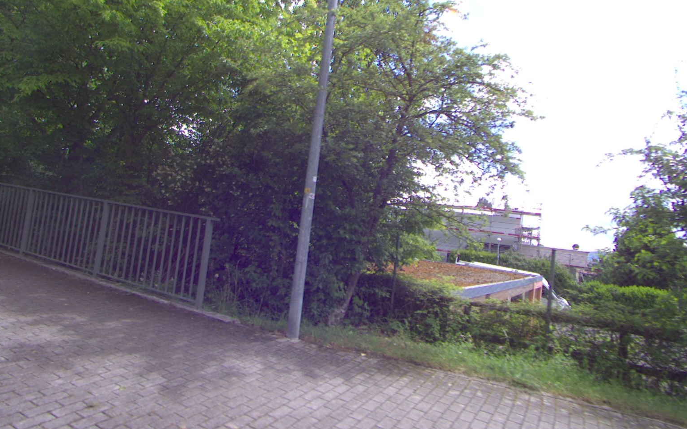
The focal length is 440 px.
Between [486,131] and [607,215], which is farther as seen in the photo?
[607,215]

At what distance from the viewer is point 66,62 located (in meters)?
7.10

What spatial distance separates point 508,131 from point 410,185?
4.80ft

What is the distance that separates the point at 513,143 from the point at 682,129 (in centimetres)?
189

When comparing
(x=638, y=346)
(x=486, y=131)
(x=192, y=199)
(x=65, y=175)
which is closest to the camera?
(x=486, y=131)

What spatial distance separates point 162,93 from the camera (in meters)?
7.37

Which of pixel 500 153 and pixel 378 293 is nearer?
pixel 500 153

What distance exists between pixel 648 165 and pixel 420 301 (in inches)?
140

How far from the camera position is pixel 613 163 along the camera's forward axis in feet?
20.3

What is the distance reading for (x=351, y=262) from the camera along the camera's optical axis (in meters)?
6.65

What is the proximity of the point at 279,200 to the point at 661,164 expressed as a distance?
4.92 meters

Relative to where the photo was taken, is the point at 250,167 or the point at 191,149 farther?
the point at 191,149

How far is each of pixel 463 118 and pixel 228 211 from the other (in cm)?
371

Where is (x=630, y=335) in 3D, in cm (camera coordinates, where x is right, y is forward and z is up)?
(348, 549, -142)

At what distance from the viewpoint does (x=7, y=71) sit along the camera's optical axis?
6322 mm

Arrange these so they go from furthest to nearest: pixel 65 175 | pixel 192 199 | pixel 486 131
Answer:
pixel 65 175
pixel 192 199
pixel 486 131

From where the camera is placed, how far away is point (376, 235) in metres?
6.06

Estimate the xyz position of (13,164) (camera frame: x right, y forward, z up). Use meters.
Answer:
(-7.67, 9.96, 1.12)

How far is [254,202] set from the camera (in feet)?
21.3

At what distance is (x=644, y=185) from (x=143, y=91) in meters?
7.56

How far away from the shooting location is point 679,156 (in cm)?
535

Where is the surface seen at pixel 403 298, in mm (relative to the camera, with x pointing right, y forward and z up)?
(971, 7178, -1305)

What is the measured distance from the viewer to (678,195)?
514 cm
